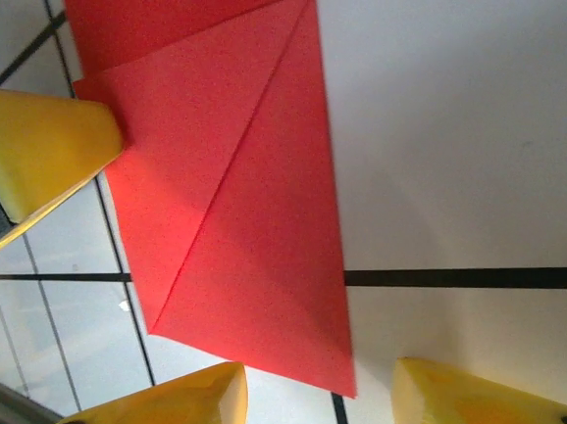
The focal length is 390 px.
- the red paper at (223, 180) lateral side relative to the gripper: Left
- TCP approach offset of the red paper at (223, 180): 1.5 in
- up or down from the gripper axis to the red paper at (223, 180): Up
